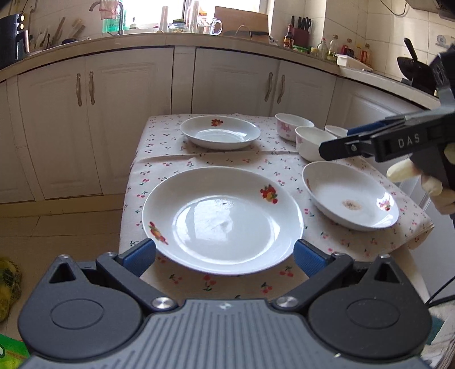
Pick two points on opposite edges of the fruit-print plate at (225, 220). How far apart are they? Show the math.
Actual size: about 17.4 cm
Edge pixels: (142, 211), (303, 229)
Size in the image = sqrt((303 - 142)^2 + (229 - 211)^2) = 162 px
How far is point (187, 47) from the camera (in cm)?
67.9
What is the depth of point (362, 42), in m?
0.992
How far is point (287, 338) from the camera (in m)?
0.043
